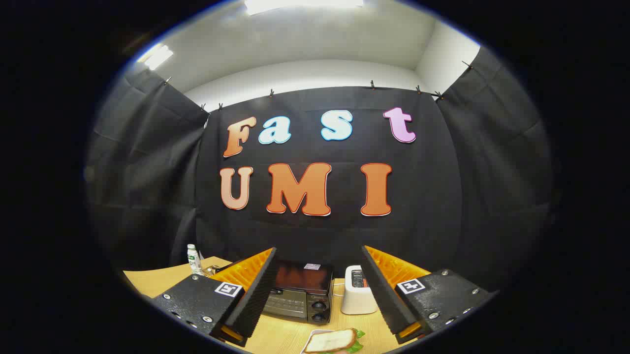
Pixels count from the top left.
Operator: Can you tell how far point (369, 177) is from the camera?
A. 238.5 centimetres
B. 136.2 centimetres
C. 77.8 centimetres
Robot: C
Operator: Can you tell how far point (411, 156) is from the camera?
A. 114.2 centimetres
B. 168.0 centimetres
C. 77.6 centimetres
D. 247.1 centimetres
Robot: C
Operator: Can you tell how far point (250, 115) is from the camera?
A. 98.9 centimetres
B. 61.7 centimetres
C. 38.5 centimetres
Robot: A
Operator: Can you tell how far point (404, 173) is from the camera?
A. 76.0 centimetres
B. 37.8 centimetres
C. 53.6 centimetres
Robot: A
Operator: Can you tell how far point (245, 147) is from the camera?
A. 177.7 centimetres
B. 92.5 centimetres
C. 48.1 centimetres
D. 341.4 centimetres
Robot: B
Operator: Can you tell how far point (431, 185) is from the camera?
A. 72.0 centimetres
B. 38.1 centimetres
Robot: A
